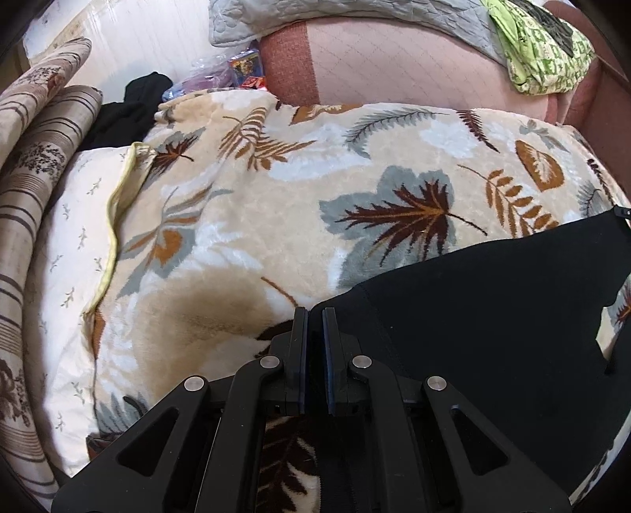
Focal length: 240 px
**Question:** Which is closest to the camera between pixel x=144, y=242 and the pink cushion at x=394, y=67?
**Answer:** Pixel x=144, y=242

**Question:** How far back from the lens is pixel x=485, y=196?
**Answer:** Approximately 21.0 centimeters

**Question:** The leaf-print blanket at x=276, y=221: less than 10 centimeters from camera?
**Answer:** Nope

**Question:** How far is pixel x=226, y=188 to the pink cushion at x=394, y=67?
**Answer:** Approximately 39.2 centimeters

